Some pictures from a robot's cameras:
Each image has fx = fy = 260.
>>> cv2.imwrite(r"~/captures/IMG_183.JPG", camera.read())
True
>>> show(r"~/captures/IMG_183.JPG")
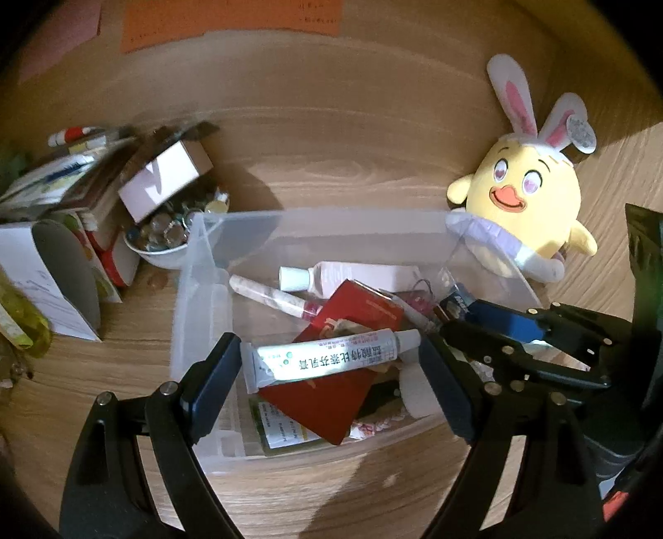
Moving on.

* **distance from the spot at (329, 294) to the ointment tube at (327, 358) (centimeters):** 11.3
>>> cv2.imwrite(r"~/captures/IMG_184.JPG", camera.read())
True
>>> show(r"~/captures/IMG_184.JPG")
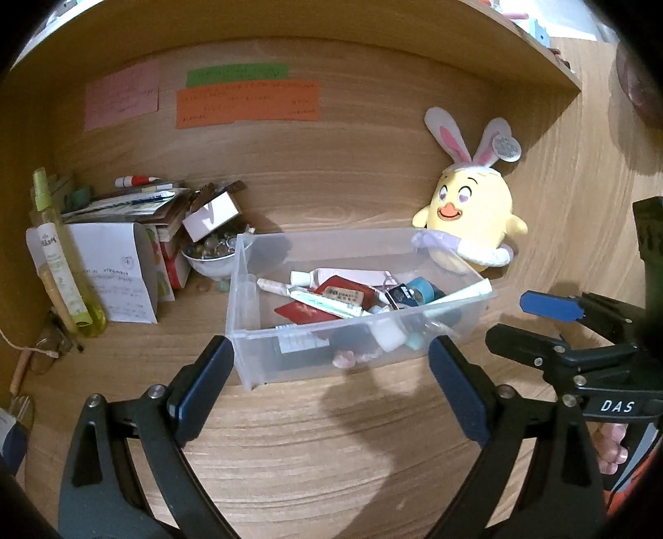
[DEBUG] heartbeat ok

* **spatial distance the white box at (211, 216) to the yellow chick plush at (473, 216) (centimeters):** 35.7
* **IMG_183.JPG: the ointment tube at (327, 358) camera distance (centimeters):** 10.8
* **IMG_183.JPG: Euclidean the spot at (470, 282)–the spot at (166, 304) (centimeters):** 30.4
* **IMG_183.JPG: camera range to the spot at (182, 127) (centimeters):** 19.1
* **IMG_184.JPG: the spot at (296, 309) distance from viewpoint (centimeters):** 22.8
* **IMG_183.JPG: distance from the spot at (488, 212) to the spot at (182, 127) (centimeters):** 33.7
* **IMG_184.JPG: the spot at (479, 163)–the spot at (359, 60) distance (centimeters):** 25.0
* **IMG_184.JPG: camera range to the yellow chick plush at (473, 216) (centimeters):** 31.9
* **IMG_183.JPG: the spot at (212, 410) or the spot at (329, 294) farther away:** spot at (329, 294)
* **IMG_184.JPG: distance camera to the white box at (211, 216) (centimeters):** 29.5
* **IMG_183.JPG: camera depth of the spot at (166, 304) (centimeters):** 19.7
